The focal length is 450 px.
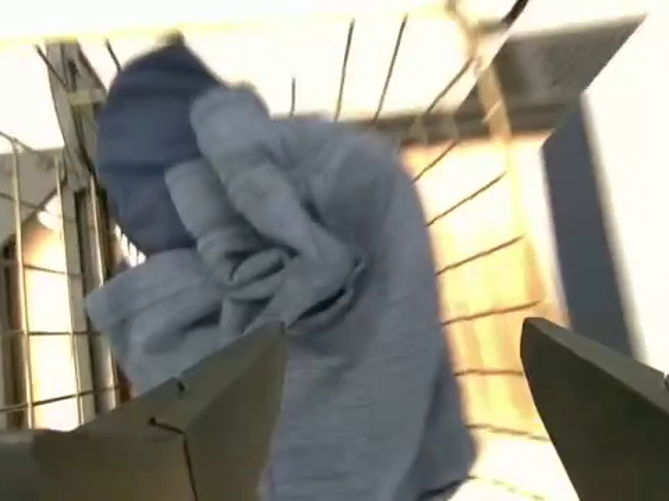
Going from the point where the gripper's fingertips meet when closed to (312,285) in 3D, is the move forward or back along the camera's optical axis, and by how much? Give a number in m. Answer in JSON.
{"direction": "forward", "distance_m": 0.063}

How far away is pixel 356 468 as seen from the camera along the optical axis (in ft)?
0.541

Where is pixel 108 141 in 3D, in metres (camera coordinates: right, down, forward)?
(-0.096, -0.046, 0.197)

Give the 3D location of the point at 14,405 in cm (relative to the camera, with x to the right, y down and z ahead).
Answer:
(-16.3, 8.0, 23.7)

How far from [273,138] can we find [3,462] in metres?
0.164

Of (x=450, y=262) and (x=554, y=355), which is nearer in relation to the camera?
(x=554, y=355)

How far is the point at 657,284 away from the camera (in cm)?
19.5

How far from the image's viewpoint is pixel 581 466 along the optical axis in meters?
0.080

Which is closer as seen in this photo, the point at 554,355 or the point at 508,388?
the point at 554,355

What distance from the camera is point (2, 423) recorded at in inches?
9.23

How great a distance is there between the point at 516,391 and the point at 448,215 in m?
0.129

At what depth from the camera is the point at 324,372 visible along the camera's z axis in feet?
0.575

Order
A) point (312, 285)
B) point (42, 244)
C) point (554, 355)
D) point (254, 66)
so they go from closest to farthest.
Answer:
point (554, 355), point (312, 285), point (42, 244), point (254, 66)

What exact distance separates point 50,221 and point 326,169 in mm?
176

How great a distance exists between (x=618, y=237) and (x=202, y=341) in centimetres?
20.6

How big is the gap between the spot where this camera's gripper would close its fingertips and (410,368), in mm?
73

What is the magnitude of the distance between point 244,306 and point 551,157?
0.687 ft

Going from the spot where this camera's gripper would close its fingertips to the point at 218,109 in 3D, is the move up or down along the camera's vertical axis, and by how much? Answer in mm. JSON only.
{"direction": "up", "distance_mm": 77}

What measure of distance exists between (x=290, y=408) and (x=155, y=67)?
0.506ft

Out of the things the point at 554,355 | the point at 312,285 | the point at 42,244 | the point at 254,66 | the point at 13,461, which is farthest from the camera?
the point at 254,66

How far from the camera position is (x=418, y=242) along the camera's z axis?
7.50 inches

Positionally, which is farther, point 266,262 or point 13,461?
point 266,262

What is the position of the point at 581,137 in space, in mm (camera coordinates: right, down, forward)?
(137, -63, 242)

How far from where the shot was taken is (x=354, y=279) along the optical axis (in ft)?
0.621

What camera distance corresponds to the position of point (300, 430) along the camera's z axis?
171mm

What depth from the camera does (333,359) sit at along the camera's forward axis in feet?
0.580

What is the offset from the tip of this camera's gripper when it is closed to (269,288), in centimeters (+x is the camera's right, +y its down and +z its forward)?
(-4.0, -0.6, 6.4)
